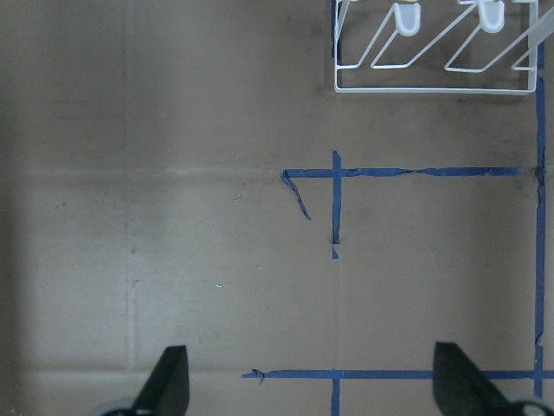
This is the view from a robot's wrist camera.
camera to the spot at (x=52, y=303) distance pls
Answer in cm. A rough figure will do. Close to 49 centimeters.
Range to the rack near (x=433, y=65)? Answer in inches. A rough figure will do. The camera is 19 inches from the rack near (x=433, y=65).
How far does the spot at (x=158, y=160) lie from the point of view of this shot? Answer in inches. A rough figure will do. Estimated at 19 inches.
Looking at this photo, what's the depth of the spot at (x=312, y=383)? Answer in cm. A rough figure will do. It's 48 centimeters away.
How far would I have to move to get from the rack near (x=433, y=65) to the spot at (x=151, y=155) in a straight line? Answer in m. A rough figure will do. roughly 0.35 meters
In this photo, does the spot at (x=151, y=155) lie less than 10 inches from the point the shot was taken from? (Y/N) N
